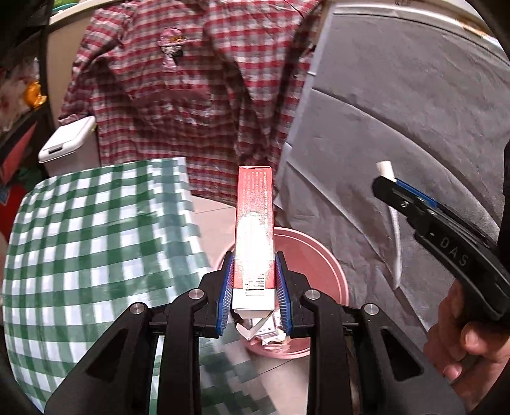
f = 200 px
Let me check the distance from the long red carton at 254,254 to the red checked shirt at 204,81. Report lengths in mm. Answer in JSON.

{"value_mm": 553}

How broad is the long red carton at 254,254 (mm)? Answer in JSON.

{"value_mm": 24}

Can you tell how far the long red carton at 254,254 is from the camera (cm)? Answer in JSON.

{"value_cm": 12.0}

